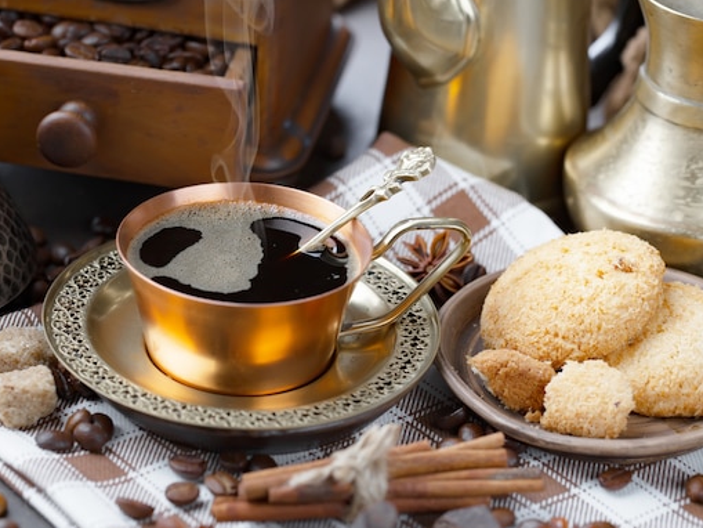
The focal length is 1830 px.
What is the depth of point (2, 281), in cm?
66.4
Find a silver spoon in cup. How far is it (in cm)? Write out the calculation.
Pixel: (374, 195)
Endpoints: (290, 255), (431, 151)
Apparent size = √((431 - 290)² + (255 - 151)²) = 175 px
Real size ≈ 6.0 cm
Depth = focal length × real size / apparent size = 1830 × 6.0 / 175 = 62.7 cm
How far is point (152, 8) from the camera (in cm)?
72.7
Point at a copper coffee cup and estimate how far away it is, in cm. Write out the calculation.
Pixel: (260, 325)
Endpoints: (144, 325), (467, 248)
Apparent size = √((467 - 144)² + (325 - 248)²) = 332 px
Real size ≈ 10.9 cm
Depth = focal length × real size / apparent size = 1830 × 10.9 / 332 = 60.1 cm
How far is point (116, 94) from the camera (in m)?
0.696
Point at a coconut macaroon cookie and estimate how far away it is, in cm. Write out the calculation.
Pixel: (575, 297)
Endpoints: (481, 328), (665, 267)
Apparent size = √((665 - 481)² + (328 - 267)²) = 194 px
Real size ≈ 6.7 cm
Depth = focal length × real size / apparent size = 1830 × 6.7 / 194 = 63.2 cm
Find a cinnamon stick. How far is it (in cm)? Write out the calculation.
Pixel: (326, 507)
Endpoints: (210, 510), (489, 502)
Apparent size = √((489 - 210)² + (510 - 502)²) = 279 px
Real size ≈ 8.7 cm
Depth = focal length × real size / apparent size = 1830 × 8.7 / 279 = 57.1 cm
